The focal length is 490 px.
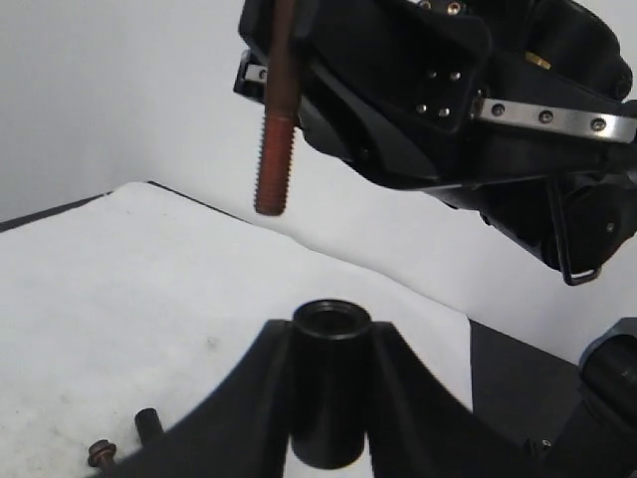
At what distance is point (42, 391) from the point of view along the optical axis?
0.402m

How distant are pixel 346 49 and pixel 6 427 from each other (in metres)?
0.387

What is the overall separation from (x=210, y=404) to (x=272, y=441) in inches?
0.48

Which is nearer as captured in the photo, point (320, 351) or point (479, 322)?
point (320, 351)

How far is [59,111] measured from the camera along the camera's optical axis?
0.903 metres

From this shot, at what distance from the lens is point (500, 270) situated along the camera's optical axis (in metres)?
0.735

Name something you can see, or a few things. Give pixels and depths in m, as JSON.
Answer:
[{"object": "black sleeve", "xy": [330, 391], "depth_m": 0.101}, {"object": "bolt", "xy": [274, 128], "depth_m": 0.125}]

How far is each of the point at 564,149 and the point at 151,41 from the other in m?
0.773

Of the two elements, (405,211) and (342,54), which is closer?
(342,54)

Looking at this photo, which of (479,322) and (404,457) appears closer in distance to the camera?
(404,457)

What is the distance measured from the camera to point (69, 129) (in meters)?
0.909

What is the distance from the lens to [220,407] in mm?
78

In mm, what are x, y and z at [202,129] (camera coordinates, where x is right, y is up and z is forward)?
(-194, 146, 819)

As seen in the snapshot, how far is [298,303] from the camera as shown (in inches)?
25.57

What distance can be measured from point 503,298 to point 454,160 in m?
0.644

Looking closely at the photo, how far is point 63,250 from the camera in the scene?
606 mm

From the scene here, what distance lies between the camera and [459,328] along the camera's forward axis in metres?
0.725

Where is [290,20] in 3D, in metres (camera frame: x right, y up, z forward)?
(-0.007, 0.049, 0.122)
